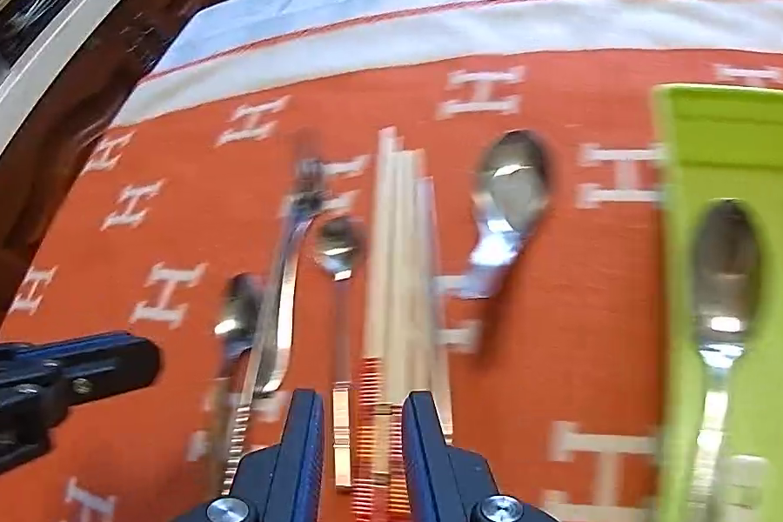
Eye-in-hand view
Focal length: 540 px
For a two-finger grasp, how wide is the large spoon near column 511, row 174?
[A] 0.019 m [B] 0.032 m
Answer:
[B]
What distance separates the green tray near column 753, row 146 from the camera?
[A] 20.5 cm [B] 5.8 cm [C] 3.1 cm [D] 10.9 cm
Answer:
[A]
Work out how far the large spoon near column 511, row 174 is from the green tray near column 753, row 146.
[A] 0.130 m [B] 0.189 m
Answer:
[A]
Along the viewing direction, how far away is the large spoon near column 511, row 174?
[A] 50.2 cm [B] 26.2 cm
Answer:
[B]
